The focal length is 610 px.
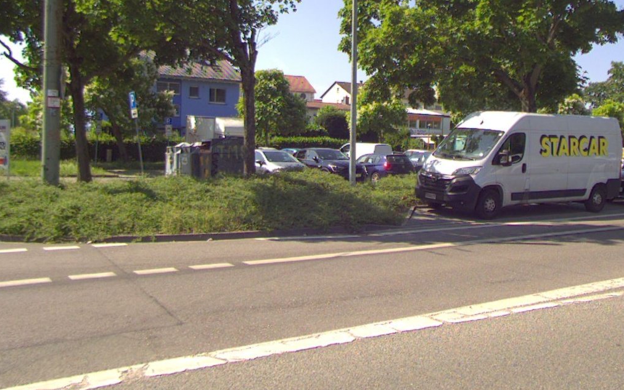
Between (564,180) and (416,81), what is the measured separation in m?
10.8

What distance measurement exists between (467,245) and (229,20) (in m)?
6.92

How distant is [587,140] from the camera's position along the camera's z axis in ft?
51.5

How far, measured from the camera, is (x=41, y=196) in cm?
1062

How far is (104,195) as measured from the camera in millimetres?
10991

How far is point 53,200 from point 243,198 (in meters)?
3.55

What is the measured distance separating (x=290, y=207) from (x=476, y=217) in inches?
174

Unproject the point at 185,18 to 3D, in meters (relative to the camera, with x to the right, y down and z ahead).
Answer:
(-2.51, -3.38, 11.91)

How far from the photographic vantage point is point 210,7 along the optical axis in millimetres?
13100

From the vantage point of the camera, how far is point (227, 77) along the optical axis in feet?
173

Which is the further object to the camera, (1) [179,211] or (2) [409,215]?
(2) [409,215]

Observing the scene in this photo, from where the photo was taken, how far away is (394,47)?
64.1ft

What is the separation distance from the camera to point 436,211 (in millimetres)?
14227

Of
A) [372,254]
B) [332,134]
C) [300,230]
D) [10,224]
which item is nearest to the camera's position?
[372,254]

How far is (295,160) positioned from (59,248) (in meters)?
7.62

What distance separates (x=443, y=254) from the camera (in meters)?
8.32

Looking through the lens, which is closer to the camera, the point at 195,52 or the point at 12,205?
the point at 12,205

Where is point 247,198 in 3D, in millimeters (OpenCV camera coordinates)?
(-1280, 49, 12215)

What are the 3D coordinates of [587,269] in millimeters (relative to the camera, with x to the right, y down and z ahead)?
(3314, 856, 7285)

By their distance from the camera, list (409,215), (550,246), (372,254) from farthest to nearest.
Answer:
(409,215), (550,246), (372,254)

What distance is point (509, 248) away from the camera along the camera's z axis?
8894 mm

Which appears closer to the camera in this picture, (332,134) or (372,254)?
(372,254)

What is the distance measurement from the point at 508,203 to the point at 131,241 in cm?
1060
